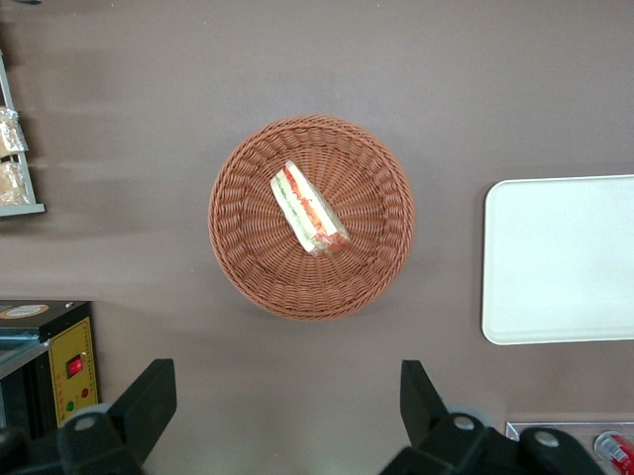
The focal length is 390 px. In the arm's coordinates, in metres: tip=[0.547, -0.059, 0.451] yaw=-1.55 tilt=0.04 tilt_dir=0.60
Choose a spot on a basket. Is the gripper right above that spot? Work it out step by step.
Basket: at (353, 168)
Where the gripper would land: (314, 250)
Error right in the image ≈ 0.056 m
Error up in the image ≈ 0.105 m
Image right, in the arm's axes = (cos(yaw), sin(yaw)) = (cos(-1.55), sin(-1.55)) = (0.021, -1.000)
Image up, in the arm's axes = (-sin(yaw), cos(yaw)) = (1.000, 0.021)
Move = error right · image right + error up · image up = 0.056 · (0.021, -1.000) + 0.105 · (1.000, 0.021) = (0.106, -0.054) m
Target = tip + move = (0.547, -0.059) + (0.106, -0.054) = (0.653, -0.113) m
Length of the move = √(0.106² + (-0.054)²) = 0.119 m
Lined up (within 0.02 m)? 0.119 ≥ 0.02, so no
